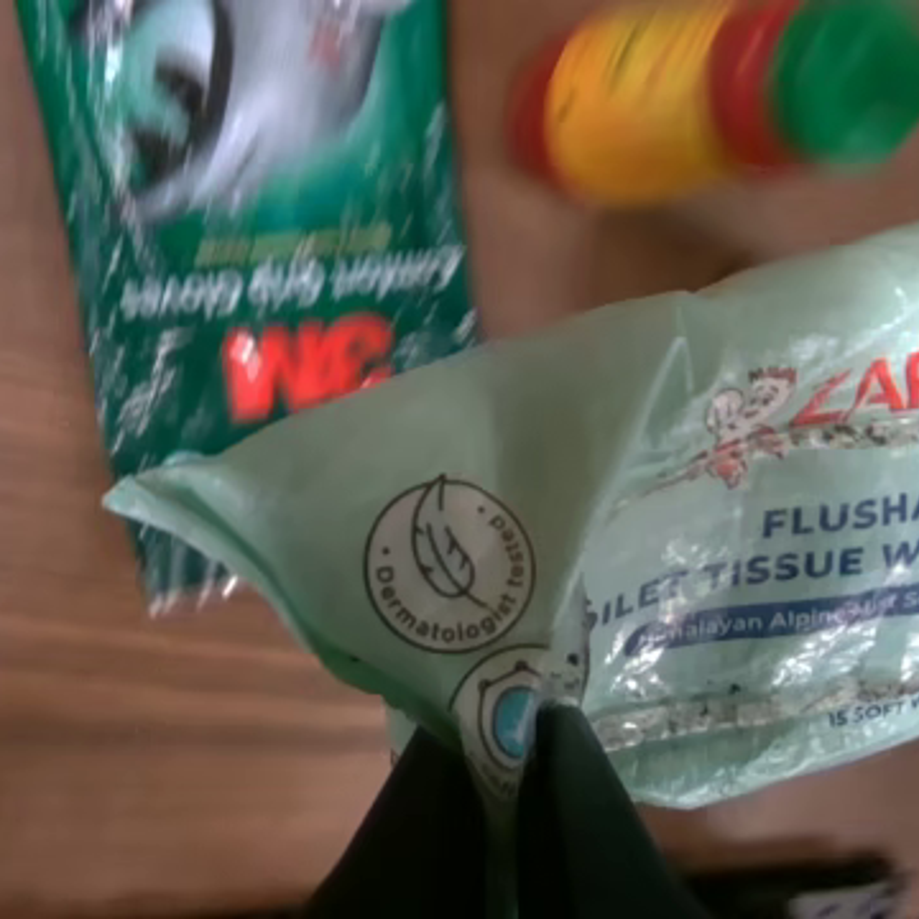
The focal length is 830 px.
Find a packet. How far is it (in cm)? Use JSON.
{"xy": [243, 113], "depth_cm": 27.3}
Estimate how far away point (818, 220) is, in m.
0.388
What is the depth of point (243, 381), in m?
0.296
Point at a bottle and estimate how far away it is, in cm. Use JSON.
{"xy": [693, 93], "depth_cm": 21.6}
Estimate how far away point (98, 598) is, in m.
0.304
